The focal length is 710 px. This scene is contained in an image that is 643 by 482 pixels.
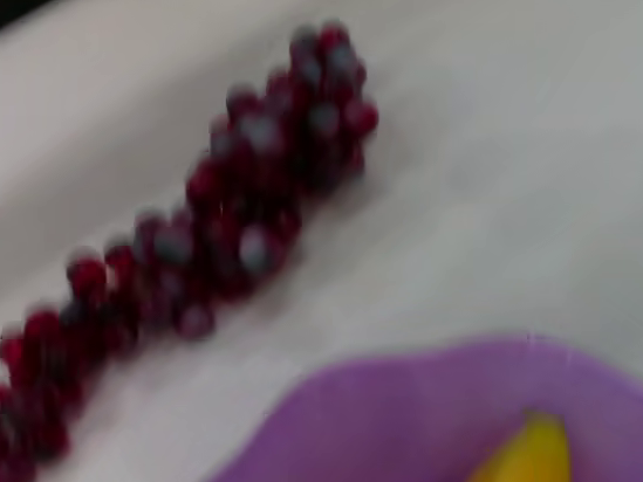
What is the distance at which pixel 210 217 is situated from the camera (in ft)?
1.01

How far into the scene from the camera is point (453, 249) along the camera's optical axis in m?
0.34

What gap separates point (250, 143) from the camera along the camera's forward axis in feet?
1.00

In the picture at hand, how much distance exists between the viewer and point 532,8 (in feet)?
1.44

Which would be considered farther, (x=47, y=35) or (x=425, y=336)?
(x=47, y=35)

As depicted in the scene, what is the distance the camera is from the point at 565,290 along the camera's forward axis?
31.8 cm

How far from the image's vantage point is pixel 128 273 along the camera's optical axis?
1.010ft

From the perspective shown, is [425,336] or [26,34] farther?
[26,34]

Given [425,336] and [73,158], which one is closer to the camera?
[425,336]

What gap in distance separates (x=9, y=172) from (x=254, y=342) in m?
0.20

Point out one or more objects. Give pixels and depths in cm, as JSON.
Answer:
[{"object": "grapes", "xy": [198, 247], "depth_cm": 30.7}]

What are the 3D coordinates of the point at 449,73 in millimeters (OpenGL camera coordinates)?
(74, 97, -414)

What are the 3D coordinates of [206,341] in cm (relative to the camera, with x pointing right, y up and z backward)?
(-5.3, -4.6, -32.7)

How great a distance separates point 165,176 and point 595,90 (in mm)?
240

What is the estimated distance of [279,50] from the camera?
45.1 cm

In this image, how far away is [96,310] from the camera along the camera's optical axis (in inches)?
12.08

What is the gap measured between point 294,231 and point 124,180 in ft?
0.41

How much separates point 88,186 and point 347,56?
0.561 ft
